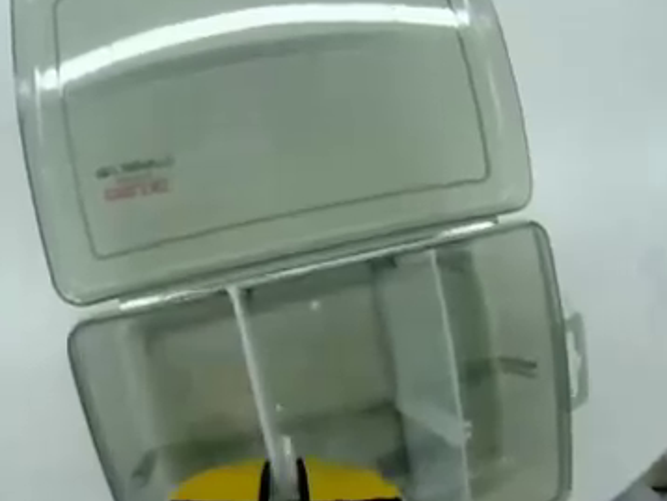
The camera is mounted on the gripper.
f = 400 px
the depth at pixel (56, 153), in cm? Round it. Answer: About 10 cm.
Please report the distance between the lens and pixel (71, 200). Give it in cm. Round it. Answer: It's 10 cm away.
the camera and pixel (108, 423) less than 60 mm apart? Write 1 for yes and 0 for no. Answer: 0
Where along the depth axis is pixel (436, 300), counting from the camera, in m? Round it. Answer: The depth is 0.11 m.
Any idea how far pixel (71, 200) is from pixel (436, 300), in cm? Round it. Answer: I'd say 11 cm.
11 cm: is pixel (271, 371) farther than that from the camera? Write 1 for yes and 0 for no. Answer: 1
